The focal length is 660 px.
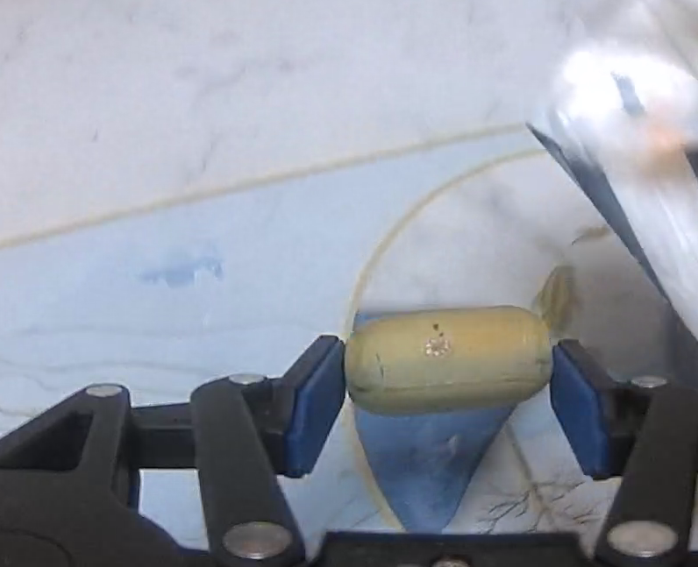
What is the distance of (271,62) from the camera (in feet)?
1.18

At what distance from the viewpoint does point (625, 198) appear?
0.509 ft

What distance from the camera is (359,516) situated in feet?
0.67

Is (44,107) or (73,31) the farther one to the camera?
(73,31)

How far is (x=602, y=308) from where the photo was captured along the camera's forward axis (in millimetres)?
250

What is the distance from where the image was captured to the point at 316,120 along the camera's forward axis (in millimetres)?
326

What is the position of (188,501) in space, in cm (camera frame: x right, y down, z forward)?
(-5.6, 7.4, 20.8)

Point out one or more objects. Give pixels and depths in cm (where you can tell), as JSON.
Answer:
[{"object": "clear plastic bag", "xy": [651, 127]}, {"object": "beige sausage-shaped roll", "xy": [450, 355], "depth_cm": 14.9}, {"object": "blue mat", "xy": [27, 303], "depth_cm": 25.9}]

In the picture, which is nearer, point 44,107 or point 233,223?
point 233,223

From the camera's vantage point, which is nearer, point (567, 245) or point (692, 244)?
point (692, 244)

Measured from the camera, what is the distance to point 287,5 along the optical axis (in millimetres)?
401

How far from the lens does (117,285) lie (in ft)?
0.87

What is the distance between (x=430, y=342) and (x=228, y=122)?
218 millimetres

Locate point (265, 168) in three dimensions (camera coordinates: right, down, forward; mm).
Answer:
(-40, -53, 306)

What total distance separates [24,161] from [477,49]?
267 mm

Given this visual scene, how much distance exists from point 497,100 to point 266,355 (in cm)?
19.0

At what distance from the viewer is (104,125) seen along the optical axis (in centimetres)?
32.9

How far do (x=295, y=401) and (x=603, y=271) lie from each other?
0.19 m
